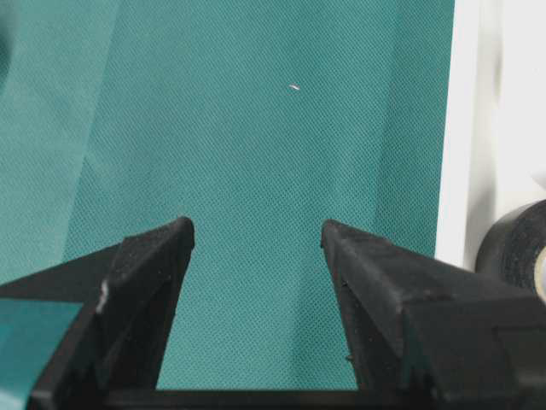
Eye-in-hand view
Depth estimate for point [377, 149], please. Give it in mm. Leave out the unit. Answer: 253
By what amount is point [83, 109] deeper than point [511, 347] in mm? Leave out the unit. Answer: 162
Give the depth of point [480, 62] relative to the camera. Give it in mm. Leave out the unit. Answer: 263
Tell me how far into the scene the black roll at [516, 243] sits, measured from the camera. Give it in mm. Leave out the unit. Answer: 227
